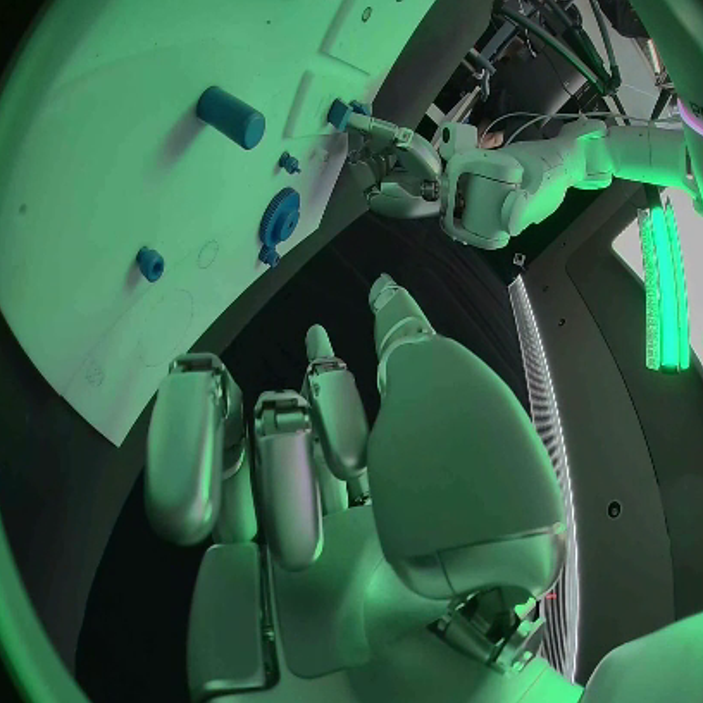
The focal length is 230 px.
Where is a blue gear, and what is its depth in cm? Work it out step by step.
Pixel: (279, 217)
Opposite edges: (260, 258), (296, 189)
Apparent size = √((296 − 260)² + (258 − 189)²) = 78 px
Physical size ≈ 7.7 cm
Depth = focal length × physical size ÷ apparent size = 230 × 7.7 ÷ 78 = 22.7 cm
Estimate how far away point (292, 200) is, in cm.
22.0
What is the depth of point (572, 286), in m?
1.80
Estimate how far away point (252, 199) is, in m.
0.17
